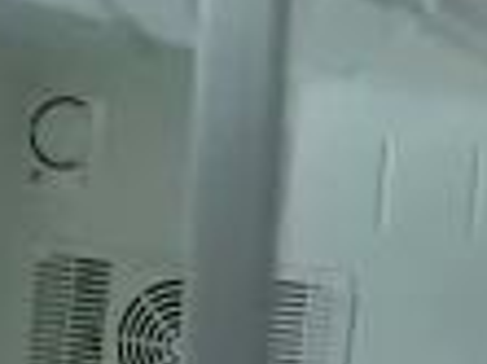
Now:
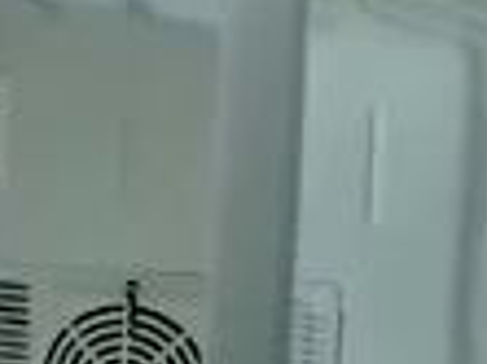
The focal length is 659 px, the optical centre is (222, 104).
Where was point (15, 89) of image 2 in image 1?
[107, 109]
